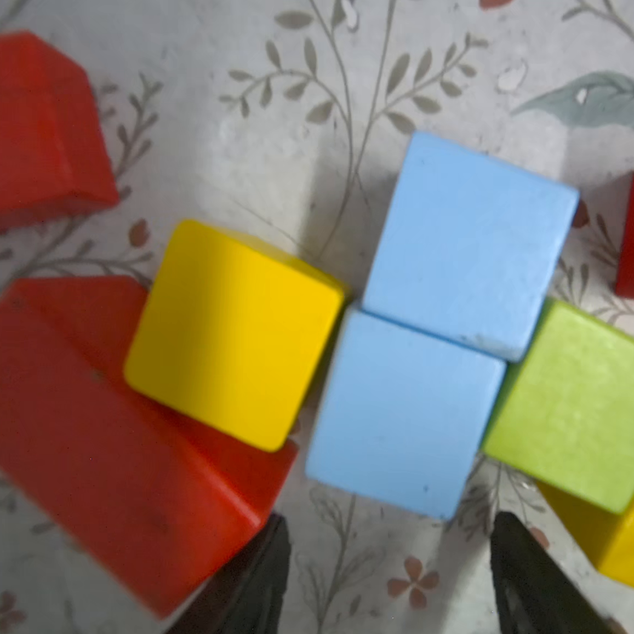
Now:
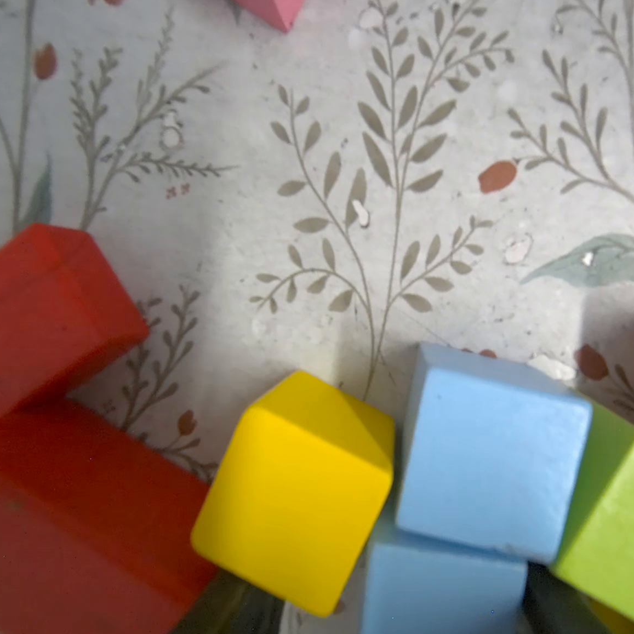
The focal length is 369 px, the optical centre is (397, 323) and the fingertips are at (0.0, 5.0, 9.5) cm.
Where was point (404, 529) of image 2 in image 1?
[369, 310]
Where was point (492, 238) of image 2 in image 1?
[487, 61]
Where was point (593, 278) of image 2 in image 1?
[585, 117]
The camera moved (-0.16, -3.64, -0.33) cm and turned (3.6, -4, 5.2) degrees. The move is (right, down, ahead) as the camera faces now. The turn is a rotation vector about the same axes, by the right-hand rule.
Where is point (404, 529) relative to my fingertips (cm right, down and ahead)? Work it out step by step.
In image 1: (369, 310)
Lens distortion: small
Corrected for the turn = (369, 310) rotated by (-3.6, 4, -5.2) degrees = (395, 335)
Parallax in y = 335 − 529 = -194 px
Pixels from centre = 335 − 323 = 12 px
Depth = (focal length × move down − pixels from centre × move ahead) ÷ parallax = (369 × (-3.64) − 12 × (-0.33)) ÷ (-194) = (-1343.16 − (-3.96)) ÷ (-194) = -1339.2 ÷ (-194) = 6.9 cm
Right of the camera ≈ 0.1 cm
Down from the camera ≈ 3.6 cm
From the fingertips = (right, down, depth) − fingertips = (0.1, 3.6, 6.9) − (0.0, 5.0, 9.5) = (0.1, -1.4, -2.6) cm
Would closing now pinch that exact spot? no
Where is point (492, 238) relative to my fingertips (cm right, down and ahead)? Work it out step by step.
In image 1: (487, 61)
Lens distortion: small
Corrected for the turn = (487, 61) rotated by (-3.6, 4, -5.2) degrees = (488, 82)
Parallax in y = 82 − 238 = -156 px
Pixels from centre = 82 − 323 = -241 px
Depth = (focal length × move down − pixels from centre × move ahead) ÷ parallax = (369 × (-3.64) − (-241) × (-0.33)) ÷ (-156) = (-1343.16 − 79.53) ÷ (-156) = -1422.69 ÷ (-156) = 9.1 cm
Right of the camera = (x − centre x) × depth ÷ focal length = (492 − 397) × 9.1 ÷ 369 = 2.3 cm
Down from the camera = (y − centre y) × depth ÷ focal length = (238 − 323) × 9.1 ÷ 369 = -2.1 cm
From the fingertips = (right, down, depth) − fingertips = (2.3, -2.1, 9.1) − (0.0, 5.0, 9.5) = (2.3, -7.1, -0.4) cm
Would closing now pinch that exact spot? no
